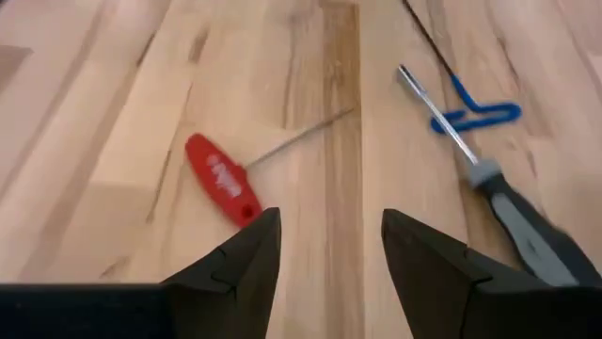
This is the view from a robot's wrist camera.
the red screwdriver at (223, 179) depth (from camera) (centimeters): 18
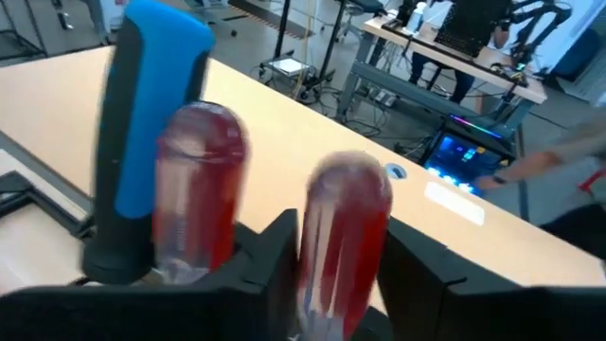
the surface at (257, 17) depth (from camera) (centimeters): 306
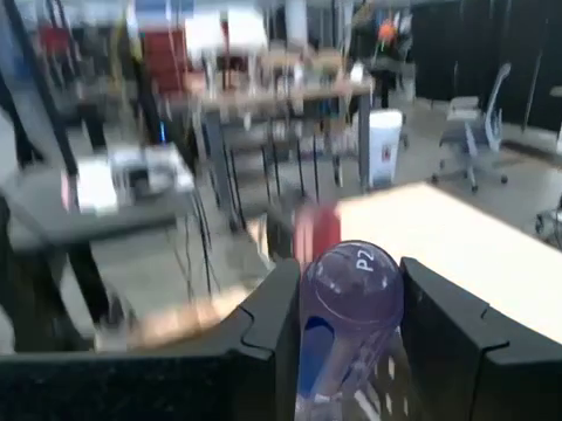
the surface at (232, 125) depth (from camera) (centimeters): 273
